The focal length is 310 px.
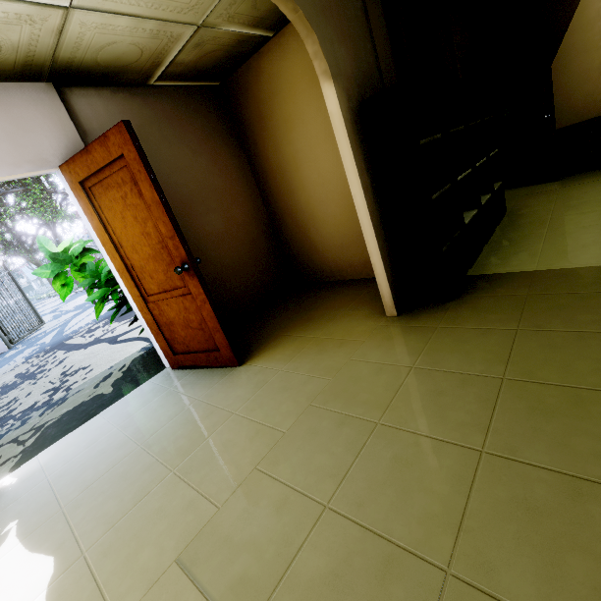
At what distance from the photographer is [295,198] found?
13.1ft

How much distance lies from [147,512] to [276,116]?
3.82 metres

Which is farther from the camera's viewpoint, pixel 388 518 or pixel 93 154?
pixel 93 154

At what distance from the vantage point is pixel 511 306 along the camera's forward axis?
2244mm

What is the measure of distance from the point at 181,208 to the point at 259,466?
2.88 m

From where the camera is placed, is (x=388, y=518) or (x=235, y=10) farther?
(x=235, y=10)

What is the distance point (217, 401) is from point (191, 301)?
891 mm

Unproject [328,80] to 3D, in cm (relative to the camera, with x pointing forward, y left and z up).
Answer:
(214, -19, 152)

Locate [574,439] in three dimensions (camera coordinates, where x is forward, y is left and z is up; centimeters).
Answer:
(125, -110, -56)

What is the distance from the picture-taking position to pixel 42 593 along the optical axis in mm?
1466

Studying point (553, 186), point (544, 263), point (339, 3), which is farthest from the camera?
point (553, 186)

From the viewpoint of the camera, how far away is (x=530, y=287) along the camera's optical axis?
2.39m

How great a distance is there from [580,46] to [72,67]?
6.74 meters

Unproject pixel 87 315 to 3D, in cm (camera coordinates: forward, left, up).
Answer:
(1193, 800, -56)

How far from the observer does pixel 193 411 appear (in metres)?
2.44

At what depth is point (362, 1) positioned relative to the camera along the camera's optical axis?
2433 mm

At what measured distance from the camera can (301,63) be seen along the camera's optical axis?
3150 mm

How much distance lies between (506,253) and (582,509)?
2622 millimetres

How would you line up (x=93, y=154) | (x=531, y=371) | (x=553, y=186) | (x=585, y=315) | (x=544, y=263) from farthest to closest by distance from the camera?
(x=553, y=186), (x=544, y=263), (x=93, y=154), (x=585, y=315), (x=531, y=371)

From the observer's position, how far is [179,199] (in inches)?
138

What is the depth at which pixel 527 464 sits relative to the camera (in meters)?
1.23

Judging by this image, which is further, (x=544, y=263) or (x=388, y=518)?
(x=544, y=263)

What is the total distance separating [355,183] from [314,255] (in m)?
1.92
